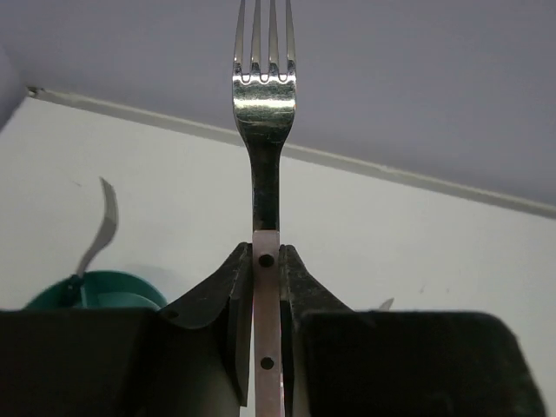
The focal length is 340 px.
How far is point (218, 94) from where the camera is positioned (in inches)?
20.66

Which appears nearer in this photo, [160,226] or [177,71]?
[160,226]

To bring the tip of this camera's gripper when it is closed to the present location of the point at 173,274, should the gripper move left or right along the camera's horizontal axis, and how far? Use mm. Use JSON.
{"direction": "left", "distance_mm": 131}

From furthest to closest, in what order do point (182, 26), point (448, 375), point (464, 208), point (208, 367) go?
1. point (464, 208)
2. point (182, 26)
3. point (208, 367)
4. point (448, 375)

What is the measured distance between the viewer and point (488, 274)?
1.758 feet

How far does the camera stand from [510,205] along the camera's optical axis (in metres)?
0.632

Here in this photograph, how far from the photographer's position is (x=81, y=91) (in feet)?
1.758

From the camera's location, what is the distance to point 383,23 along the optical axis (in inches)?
15.59

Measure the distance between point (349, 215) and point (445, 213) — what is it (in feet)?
0.591

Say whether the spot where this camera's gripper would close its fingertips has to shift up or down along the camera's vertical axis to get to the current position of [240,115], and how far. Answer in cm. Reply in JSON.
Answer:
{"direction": "up", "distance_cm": 5.4}

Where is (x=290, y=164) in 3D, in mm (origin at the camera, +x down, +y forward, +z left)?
(-80, 561, -17)

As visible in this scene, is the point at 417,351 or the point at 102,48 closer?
the point at 417,351

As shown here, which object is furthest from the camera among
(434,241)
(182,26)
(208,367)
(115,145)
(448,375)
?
(434,241)

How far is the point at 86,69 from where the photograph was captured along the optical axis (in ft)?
1.626

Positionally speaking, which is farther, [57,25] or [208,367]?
[57,25]

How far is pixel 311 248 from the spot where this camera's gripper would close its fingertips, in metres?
0.348

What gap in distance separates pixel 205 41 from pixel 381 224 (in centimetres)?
36.9

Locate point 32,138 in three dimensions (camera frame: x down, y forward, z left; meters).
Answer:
(-0.107, 0.482, 0.355)

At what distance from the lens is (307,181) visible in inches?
21.69

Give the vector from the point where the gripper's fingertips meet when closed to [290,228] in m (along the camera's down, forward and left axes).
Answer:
(0.005, 0.351, -0.021)

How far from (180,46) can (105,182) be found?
0.697 ft

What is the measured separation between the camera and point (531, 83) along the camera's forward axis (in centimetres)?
44.7

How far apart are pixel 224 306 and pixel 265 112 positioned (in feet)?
0.263

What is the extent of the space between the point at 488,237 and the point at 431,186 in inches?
5.04

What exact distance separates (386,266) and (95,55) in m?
0.515

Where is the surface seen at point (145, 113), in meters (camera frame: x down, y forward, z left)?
(-0.166, 0.562, 0.224)

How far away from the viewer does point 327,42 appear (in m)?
0.424
